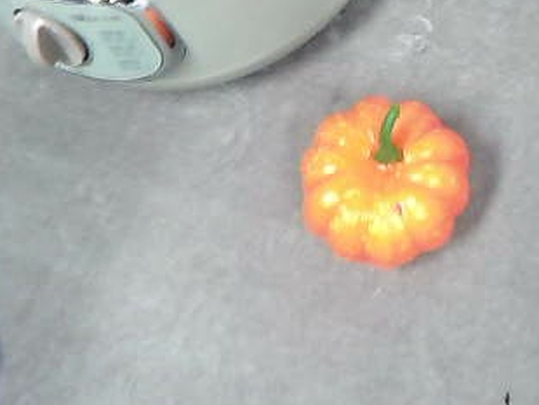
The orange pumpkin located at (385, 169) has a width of 8 centimetres.
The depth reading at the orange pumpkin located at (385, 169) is 36 centimetres.
